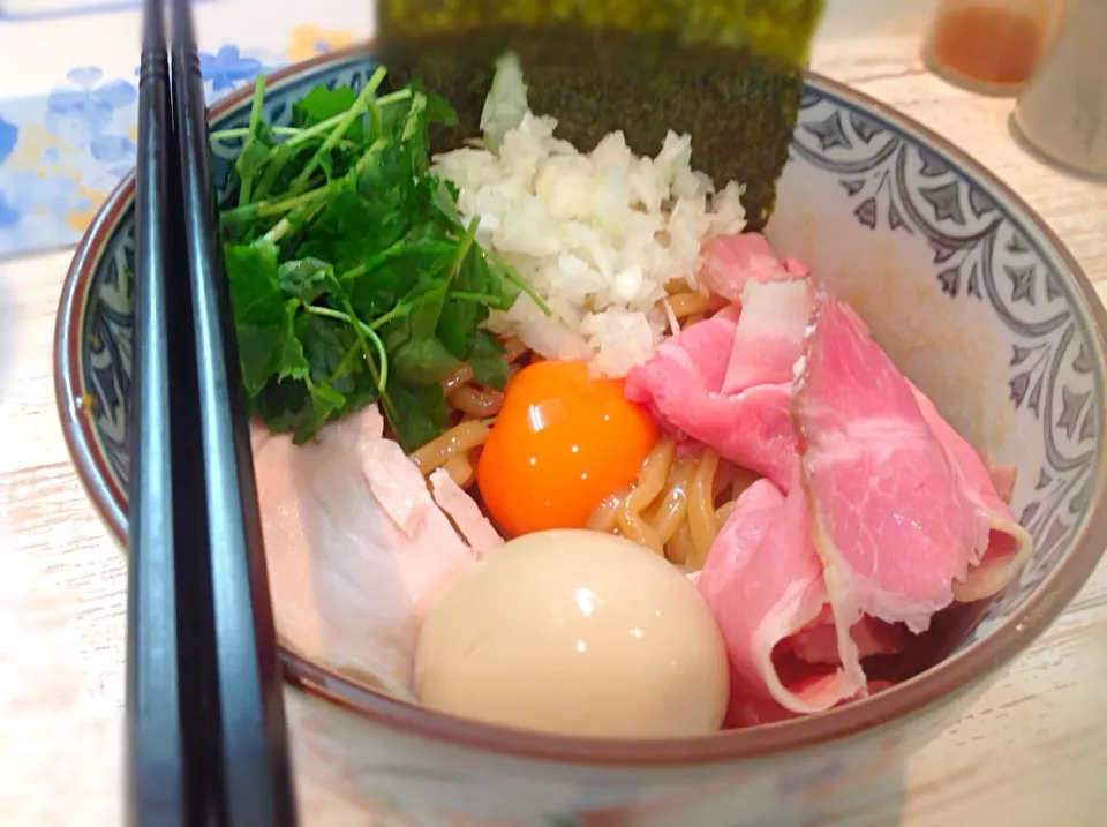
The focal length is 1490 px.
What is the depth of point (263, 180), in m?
0.284
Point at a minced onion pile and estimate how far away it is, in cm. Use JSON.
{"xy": [585, 227], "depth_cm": 30.8}
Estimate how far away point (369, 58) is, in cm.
30.5
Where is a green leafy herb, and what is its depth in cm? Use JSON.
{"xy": [354, 265], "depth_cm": 28.0}
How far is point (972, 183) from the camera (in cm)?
28.7
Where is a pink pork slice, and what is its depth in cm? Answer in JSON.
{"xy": [876, 482], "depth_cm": 25.7}
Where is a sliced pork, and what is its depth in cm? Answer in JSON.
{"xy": [352, 548], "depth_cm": 27.3}
